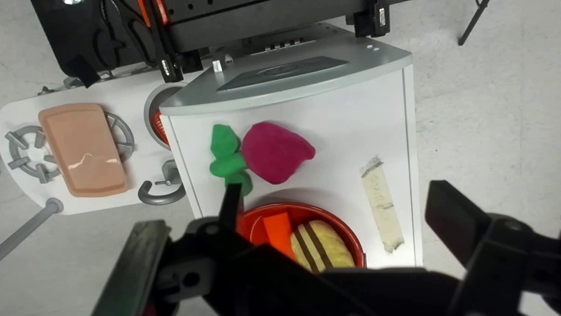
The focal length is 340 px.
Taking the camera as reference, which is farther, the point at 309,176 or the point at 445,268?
the point at 445,268

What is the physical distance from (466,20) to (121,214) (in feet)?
4.670

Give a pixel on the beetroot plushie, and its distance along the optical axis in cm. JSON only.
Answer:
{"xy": [277, 152], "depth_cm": 31.2}

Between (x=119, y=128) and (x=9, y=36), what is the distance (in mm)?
760

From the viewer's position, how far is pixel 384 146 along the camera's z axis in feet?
1.148

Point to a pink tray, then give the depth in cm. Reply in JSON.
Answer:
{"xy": [85, 150], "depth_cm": 76.3}

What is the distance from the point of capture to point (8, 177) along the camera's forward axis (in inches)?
53.61

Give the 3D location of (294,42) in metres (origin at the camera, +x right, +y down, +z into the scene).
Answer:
(0.024, -0.207, 0.606)

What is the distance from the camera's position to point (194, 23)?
0.429 meters

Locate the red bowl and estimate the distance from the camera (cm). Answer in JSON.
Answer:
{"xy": [312, 209], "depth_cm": 34.5}

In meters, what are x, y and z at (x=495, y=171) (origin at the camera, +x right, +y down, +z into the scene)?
(0.763, 0.049, 1.212)

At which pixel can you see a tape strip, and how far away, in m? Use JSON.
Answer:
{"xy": [381, 205], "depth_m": 0.377}

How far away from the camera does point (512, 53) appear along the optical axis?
106.6cm

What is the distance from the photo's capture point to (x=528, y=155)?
118.8 cm

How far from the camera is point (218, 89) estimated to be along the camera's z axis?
13.76 inches

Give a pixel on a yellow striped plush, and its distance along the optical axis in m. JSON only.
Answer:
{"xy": [319, 247], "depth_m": 0.349}

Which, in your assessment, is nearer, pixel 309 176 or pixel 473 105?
pixel 309 176

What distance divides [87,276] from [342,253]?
1557 millimetres

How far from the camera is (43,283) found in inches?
60.57

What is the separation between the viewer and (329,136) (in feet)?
1.143

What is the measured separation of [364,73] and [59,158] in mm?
761

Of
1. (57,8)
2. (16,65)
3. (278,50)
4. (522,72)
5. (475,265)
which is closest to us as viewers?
(475,265)
